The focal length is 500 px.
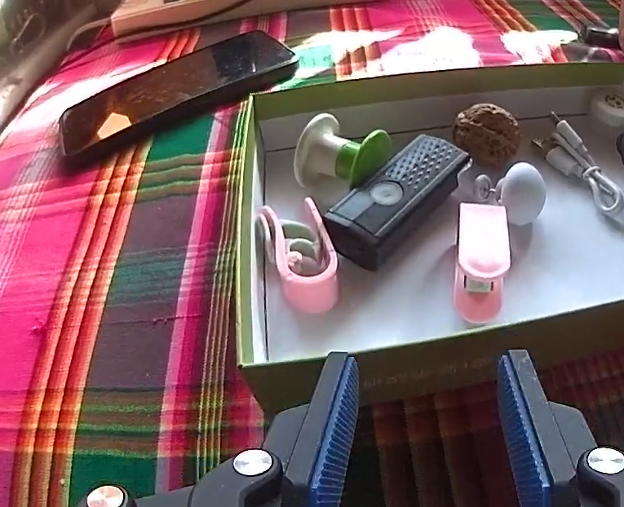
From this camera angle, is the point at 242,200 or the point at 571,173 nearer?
the point at 242,200

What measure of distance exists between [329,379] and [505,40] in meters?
0.310

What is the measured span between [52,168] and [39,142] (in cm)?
4.6

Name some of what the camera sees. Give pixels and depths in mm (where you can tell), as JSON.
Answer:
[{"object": "green-and-white knob", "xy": [335, 156], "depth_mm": 207}, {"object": "shallow green-rimmed box", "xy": [296, 360]}, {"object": "pink hook", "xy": [299, 256], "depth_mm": 182}, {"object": "black phone", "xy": [176, 90], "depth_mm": 298}, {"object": "pink clip", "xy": [482, 258], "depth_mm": 159}, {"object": "black remote", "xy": [398, 201], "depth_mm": 188}]

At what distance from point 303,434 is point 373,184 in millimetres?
125

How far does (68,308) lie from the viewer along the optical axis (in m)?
0.209

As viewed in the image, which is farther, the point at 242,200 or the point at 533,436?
the point at 242,200

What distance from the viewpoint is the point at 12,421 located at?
0.572 ft

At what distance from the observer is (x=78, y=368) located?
188 millimetres

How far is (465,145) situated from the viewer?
0.215 metres

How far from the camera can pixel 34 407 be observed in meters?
0.178

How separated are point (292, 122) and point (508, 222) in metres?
0.116

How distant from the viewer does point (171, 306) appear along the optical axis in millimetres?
202

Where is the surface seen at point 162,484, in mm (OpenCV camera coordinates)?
(-54, 77, 153)

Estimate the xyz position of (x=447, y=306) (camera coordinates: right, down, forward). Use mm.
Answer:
(49, 20, 179)

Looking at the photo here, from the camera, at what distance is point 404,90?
0.235 meters

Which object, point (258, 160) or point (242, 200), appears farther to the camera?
point (258, 160)

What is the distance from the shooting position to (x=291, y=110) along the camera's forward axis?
0.240 meters
